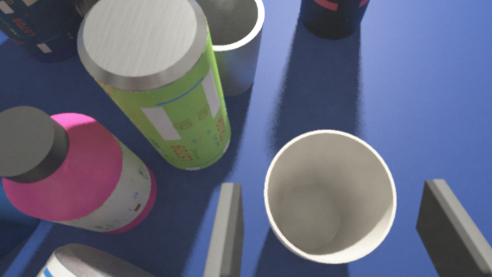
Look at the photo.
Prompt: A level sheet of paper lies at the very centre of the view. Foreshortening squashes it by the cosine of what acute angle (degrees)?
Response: 19

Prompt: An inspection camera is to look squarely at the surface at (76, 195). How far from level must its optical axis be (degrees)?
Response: 31

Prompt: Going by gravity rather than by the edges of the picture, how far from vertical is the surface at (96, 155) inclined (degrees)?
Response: 30

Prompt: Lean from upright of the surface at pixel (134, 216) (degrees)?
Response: 0

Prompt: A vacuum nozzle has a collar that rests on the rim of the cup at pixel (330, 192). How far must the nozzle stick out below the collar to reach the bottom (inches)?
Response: 3

